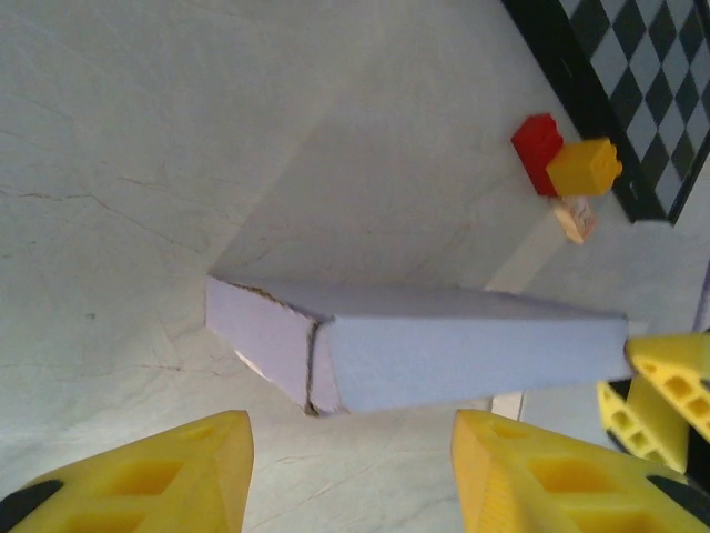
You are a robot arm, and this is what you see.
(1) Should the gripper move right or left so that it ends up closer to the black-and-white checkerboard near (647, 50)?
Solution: right
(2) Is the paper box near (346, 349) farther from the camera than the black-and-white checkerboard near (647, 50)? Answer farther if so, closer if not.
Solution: closer
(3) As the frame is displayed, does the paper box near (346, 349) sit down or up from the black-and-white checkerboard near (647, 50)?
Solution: down
